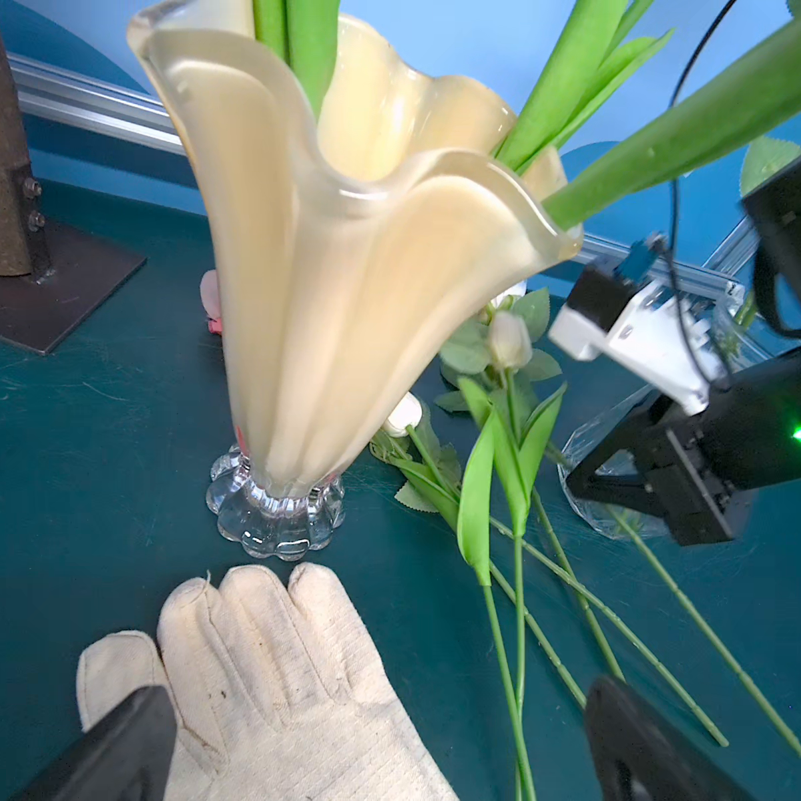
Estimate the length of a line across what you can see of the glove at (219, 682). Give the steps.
Physical size: about 14.6 cm
Opposite edges: (77, 682), (388, 682)
Size in pixels = 388 - 77 = 311 px
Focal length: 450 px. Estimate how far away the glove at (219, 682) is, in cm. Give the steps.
Depth = focal length * physical size / size in pixels = 450 * 14.6 / 311 = 21.1 cm
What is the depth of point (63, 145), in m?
0.396
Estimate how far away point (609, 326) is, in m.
0.235
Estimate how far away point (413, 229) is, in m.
0.119
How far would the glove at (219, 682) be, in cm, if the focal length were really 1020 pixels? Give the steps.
Depth = focal length * physical size / size in pixels = 1020 * 14.6 / 311 = 47.9 cm
